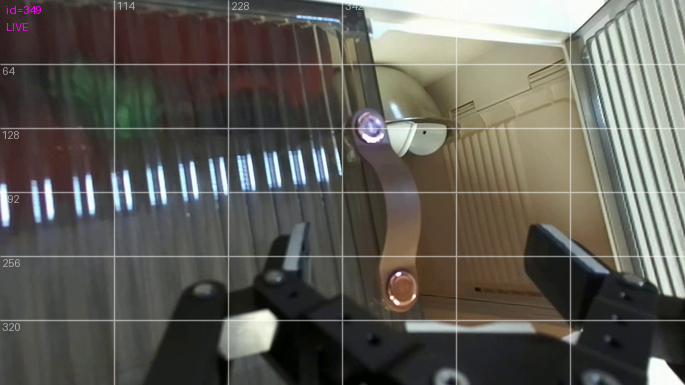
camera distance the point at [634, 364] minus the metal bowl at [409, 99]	-0.294 meters.
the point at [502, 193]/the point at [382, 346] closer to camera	The point at [382, 346].
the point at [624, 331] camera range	0.088 meters.
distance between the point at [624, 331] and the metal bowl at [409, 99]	0.309 meters.
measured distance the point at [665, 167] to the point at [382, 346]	0.287 meters.
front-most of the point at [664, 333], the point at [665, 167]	The point at [664, 333].
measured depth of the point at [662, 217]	0.281 meters.
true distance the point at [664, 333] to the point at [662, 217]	0.217 meters.
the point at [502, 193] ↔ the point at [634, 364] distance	0.370 meters.
